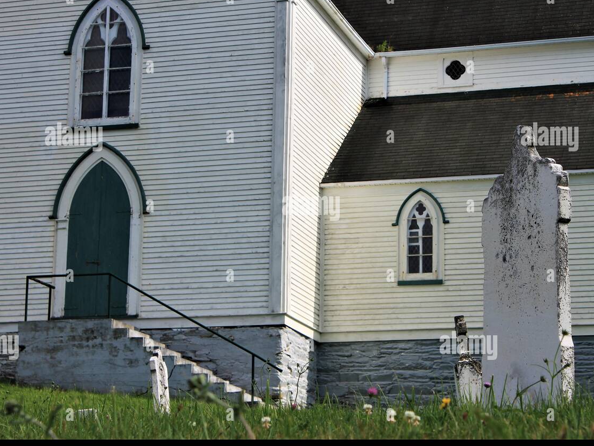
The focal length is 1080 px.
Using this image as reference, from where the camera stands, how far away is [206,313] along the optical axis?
19.3 metres

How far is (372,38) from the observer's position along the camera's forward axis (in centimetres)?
2653

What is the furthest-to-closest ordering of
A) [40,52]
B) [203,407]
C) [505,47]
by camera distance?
1. [505,47]
2. [40,52]
3. [203,407]

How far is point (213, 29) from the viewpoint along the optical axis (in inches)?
802

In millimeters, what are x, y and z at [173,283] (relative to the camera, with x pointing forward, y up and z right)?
(19601, -1092, -2247)

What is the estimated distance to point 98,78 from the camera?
21043mm

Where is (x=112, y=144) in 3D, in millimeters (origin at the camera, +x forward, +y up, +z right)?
(20607, 1503, -3520)

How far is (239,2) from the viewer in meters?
20.4

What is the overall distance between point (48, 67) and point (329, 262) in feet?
22.1

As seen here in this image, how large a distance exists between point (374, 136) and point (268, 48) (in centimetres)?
423

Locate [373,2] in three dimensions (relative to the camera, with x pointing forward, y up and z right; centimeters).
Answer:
(2749, 562, 194)

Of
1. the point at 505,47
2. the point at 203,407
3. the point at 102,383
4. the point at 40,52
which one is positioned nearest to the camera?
the point at 203,407

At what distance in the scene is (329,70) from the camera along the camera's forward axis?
22550 millimetres

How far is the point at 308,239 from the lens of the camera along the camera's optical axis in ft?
68.3

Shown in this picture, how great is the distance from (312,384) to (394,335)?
1.86 m

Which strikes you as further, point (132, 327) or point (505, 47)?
point (505, 47)

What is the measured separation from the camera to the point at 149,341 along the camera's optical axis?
18.3 meters

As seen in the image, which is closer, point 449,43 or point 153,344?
point 153,344

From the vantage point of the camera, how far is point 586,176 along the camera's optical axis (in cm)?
2041

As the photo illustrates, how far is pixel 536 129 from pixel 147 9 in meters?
8.13

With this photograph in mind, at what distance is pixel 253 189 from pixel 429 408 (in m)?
12.3

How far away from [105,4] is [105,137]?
2.70 metres
